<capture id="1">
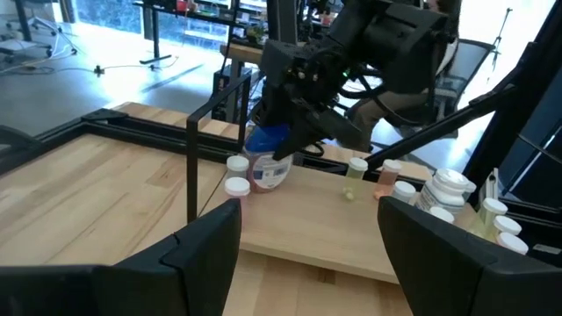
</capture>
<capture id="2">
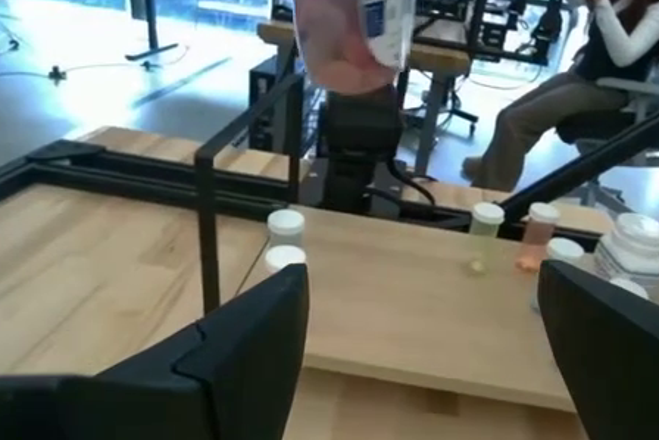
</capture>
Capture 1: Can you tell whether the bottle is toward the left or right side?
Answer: right
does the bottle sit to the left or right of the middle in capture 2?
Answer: right
